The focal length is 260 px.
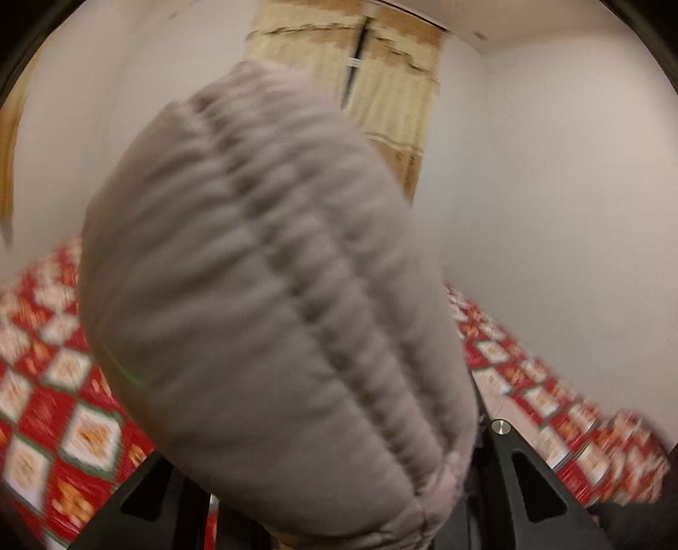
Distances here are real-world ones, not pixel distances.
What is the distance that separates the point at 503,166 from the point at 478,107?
26.53 inches

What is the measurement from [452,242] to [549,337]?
3.893 feet

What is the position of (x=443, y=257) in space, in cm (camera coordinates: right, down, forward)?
(90.5, -30.6, 221.1)

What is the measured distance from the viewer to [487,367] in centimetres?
51.8

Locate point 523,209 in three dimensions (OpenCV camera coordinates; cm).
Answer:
(121.6, -55.4, 137.4)

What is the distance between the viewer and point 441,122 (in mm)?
1737

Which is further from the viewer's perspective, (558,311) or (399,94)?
(399,94)

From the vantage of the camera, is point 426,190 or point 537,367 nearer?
point 537,367

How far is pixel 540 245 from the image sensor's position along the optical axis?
126.6 cm

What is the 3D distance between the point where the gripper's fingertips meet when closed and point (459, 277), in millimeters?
2124

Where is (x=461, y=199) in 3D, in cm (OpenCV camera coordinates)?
(101.5, -78.5, 196.6)

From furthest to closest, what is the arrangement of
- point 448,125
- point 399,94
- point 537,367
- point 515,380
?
point 448,125 → point 399,94 → point 537,367 → point 515,380

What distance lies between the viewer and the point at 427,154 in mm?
1841

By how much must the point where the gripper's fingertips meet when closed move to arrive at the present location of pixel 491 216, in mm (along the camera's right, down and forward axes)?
(1112, -595, 1532)

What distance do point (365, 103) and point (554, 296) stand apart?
1.79m

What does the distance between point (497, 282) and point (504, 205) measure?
0.56 meters

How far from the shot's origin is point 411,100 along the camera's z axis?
1.56 m

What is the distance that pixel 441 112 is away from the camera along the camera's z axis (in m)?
1.70

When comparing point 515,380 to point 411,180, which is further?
point 411,180

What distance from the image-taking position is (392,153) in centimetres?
173.9

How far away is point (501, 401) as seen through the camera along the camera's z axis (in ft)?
1.22

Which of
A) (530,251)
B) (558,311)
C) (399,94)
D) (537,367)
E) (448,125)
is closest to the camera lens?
(537,367)

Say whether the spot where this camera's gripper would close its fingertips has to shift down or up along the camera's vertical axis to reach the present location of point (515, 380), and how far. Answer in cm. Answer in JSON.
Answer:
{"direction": "down", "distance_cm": 17.0}

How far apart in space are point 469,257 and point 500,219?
422 millimetres

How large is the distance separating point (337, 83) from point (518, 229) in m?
1.60

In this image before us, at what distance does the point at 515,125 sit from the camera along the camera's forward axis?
4.282ft
